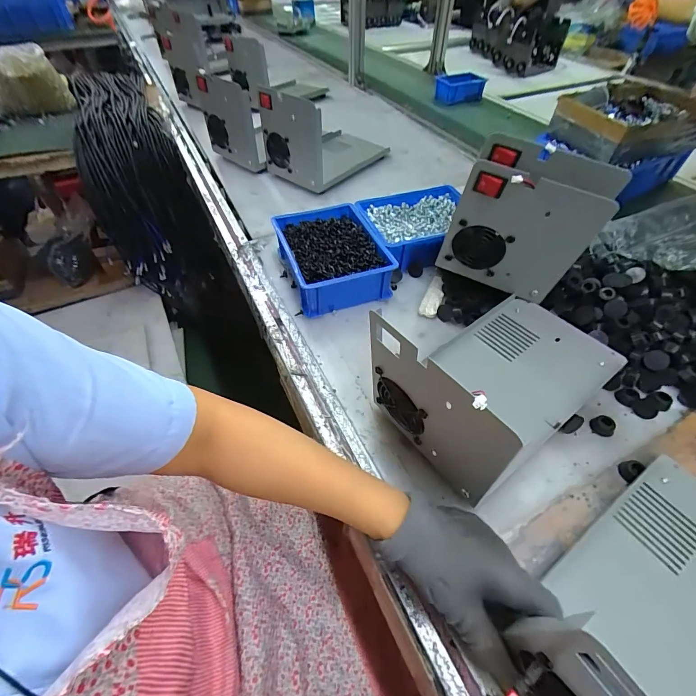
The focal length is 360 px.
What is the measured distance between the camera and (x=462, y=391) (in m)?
0.25

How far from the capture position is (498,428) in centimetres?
23.6

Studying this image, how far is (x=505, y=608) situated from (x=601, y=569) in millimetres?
112

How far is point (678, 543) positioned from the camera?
33.0 centimetres

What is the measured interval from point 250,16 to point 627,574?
7.627ft

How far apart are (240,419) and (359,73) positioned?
1.42 m

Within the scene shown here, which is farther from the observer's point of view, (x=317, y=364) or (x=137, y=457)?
(x=317, y=364)

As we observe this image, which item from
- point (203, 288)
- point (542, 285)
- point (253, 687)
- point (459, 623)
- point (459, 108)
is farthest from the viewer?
point (203, 288)

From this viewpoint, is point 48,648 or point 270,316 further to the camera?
point 270,316

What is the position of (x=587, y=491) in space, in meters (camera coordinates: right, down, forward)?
(0.247, 0.148, 0.374)

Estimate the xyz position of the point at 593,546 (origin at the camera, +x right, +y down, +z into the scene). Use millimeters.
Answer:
(221, 179, 325)

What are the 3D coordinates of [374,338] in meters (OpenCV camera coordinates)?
(0.024, -0.008, 0.327)

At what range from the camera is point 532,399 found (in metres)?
0.41

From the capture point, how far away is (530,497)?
1.201 feet

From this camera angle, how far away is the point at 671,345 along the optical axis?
44.6cm

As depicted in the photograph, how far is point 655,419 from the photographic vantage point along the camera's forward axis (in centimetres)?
42.1

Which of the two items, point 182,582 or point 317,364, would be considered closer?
point 182,582

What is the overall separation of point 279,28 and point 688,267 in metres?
1.87

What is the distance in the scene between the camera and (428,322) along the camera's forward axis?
0.54 metres

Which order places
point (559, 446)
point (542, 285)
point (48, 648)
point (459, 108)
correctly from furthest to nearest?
point (459, 108) > point (542, 285) > point (559, 446) > point (48, 648)

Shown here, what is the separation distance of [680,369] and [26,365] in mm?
626

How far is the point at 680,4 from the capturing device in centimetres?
135.9

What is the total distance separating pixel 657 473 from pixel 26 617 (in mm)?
507
